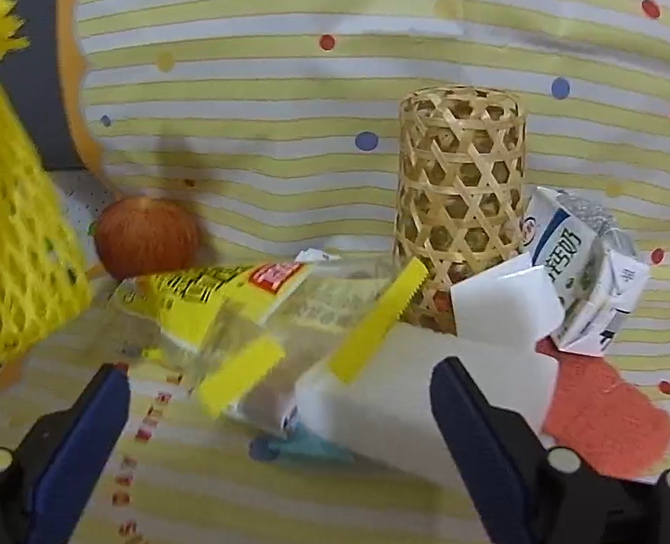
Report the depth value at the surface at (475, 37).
0.237 metres.
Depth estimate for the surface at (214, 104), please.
0.274 metres.
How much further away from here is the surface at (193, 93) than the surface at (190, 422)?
0.049 metres.
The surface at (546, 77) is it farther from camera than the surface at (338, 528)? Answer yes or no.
Yes.
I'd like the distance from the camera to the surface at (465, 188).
0.210 metres.
